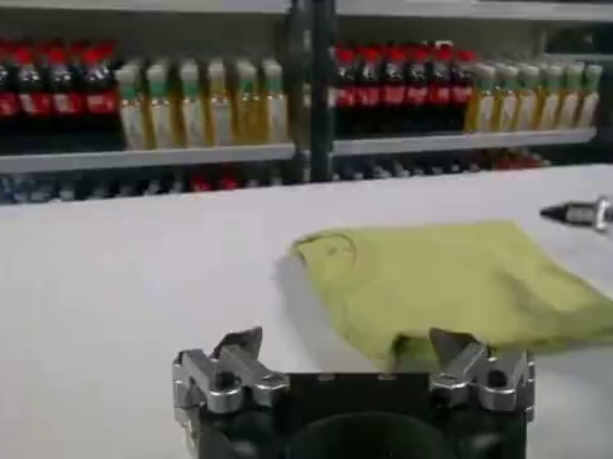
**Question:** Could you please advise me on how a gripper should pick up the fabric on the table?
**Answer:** Gently pinch a raised fold or an edge of the fabric and lift it slowly so it doesn't slip or bunch up.

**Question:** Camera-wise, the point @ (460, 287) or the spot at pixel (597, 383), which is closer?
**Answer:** the spot at pixel (597, 383)

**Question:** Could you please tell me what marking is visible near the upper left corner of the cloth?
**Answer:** A faint, dark round outline.

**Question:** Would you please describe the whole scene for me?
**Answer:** A yellow-green piece of fabric lies on a white tabletop, with a dark and silver gripper in the foreground. Behind the table are shelves lined with bottles, some dark with red labels and caps and others golden with pale labels. Part of another dark and silver object is visible at the right edge.

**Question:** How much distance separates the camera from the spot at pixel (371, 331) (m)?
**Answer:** 0.312 metres

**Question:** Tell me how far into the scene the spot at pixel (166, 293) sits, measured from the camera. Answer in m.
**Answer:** 0.384 metres

